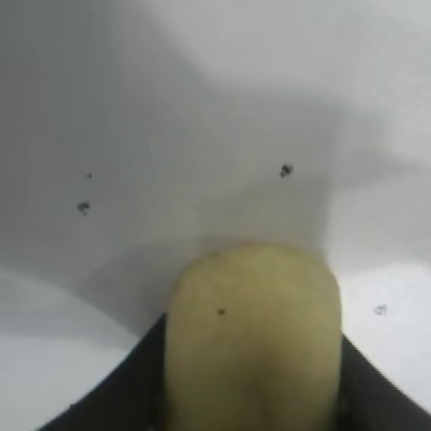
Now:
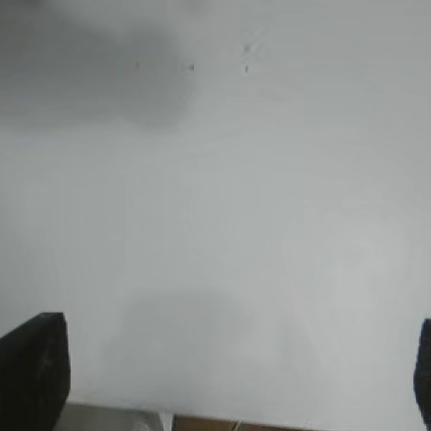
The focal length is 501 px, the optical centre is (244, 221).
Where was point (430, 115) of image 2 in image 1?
out of view
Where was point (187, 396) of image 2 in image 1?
out of view
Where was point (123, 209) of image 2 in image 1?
out of view
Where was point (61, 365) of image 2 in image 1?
on the gripper
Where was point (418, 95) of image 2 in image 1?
out of view
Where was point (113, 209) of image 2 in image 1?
out of view
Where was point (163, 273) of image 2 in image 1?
out of view
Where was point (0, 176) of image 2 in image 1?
out of view
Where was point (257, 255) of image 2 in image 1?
out of view
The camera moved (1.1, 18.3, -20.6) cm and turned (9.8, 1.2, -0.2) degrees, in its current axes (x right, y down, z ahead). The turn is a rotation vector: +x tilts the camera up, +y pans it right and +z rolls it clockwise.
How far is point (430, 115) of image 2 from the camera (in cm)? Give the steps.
In image 1: out of view, so can't triangulate
Depth: about 34.6 cm
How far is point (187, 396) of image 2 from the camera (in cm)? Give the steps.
In image 1: out of view, so can't triangulate
Depth: about 36.1 cm
